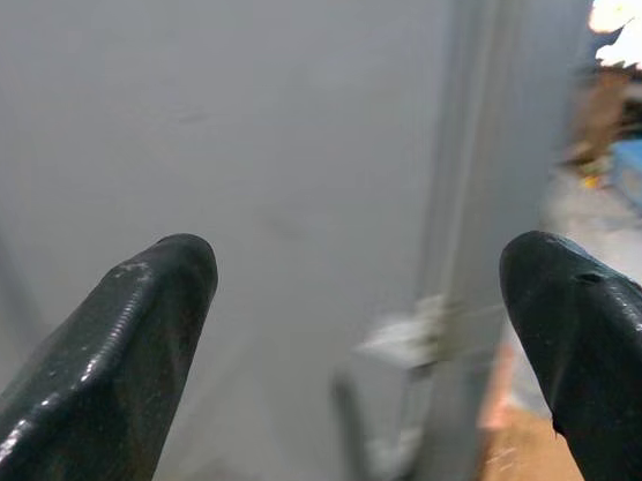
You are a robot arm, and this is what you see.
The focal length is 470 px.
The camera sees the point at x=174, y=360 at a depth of 78 mm.
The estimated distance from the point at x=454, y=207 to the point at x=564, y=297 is 139 mm.
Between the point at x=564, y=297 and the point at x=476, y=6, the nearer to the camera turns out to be the point at x=564, y=297.
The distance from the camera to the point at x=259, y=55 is 206 mm.
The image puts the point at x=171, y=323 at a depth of 75 mm.
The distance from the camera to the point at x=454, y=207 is 210 mm.
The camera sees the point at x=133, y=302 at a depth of 67 mm.
